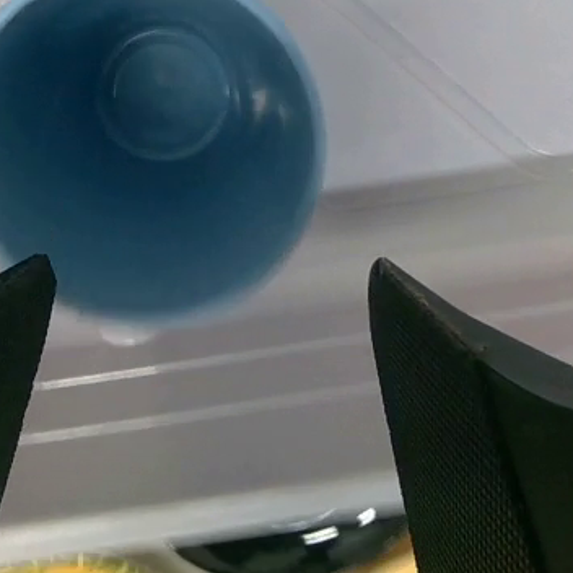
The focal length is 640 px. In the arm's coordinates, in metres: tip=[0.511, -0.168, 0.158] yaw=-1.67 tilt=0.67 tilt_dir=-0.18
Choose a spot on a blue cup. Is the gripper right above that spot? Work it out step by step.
Blue cup: at (137, 119)
Spot straight below the gripper: (202, 197)
Error right in the image ≈ -0.026 m
Error up in the image ≈ 0.021 m
Image right, in the arm's axes = (cos(yaw), sin(yaw)) = (cos(-1.67), sin(-1.67)) = (-0.099, -0.995)
Image up, in the arm's axes = (-sin(yaw), cos(yaw)) = (0.995, -0.099)
Move = error right × image right + error up × image up = -0.026 × (-0.099, -0.995) + 0.021 × (0.995, -0.099) = (0.023, 0.024) m
Goal = tip + move = (0.511, -0.168) + (0.023, 0.024) = (0.534, -0.144) m
Distance to move = √(0.023² + 0.024²) = 0.033 m
Lined up (within 0.02 m)? 0.033 ≥ 0.02, so no
